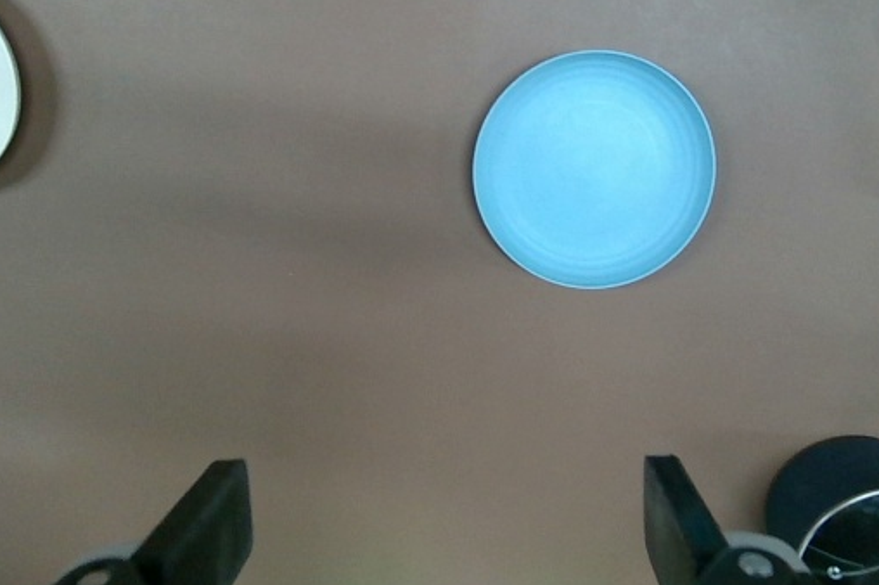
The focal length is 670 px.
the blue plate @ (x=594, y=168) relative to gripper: right: 100 millimeters, up: 58 millimeters, forward: 415 millimeters
